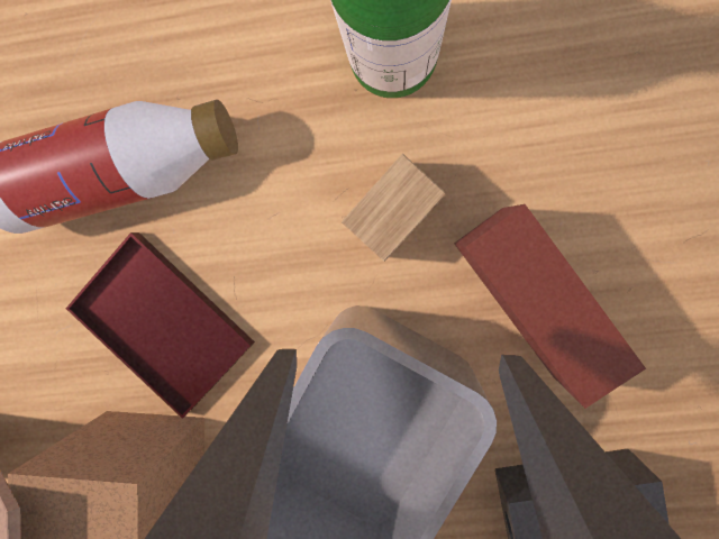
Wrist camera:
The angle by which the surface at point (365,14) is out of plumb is 23 degrees.
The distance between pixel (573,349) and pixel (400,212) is 4 inches.
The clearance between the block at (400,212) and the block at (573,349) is 1 inch.
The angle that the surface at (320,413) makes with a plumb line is 90 degrees.
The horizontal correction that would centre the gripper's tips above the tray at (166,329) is 6 inches.
